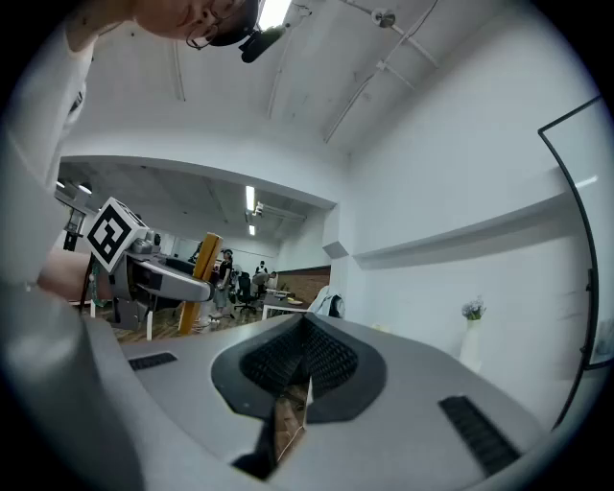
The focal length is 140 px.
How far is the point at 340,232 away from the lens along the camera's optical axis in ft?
5.32

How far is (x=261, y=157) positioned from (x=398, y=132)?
1.58m

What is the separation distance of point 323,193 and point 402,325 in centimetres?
163.4

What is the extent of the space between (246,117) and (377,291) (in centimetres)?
280.5

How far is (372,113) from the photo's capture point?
1.46 meters

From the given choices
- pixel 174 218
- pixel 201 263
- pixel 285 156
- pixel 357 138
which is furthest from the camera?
pixel 174 218

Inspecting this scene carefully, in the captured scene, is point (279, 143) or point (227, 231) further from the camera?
point (227, 231)

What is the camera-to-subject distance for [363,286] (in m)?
1.52

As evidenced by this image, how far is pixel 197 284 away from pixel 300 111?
8.458 feet

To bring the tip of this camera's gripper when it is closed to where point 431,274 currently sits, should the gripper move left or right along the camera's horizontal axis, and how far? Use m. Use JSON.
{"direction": "right", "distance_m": 0.904}

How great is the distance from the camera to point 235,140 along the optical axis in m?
1.50

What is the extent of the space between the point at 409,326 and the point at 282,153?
7.419 ft

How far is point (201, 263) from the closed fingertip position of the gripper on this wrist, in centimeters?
14.1

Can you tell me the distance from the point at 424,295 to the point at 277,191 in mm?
1832

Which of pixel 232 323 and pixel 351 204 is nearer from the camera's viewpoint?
pixel 351 204

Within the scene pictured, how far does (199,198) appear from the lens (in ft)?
13.24

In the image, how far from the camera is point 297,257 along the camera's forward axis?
374.2cm

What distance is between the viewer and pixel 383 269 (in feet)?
4.31

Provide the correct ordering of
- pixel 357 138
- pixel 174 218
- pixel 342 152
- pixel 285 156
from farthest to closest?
pixel 174 218 > pixel 342 152 > pixel 357 138 > pixel 285 156

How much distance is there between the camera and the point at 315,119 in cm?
186.1

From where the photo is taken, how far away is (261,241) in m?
5.55

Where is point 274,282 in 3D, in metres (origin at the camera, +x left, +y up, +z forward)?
(1.219, -1.516, 5.115)

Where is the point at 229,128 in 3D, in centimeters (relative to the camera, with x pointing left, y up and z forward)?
(104.4, 150.9, 149.8)

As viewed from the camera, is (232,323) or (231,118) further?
(232,323)

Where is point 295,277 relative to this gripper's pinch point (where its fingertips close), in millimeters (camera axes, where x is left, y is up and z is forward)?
(353, -948, 3771)

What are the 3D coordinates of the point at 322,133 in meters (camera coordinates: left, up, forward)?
(-0.244, 1.785, 2.079)

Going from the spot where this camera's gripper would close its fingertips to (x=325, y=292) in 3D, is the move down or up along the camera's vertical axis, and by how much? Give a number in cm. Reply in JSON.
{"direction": "down", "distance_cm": 42.2}
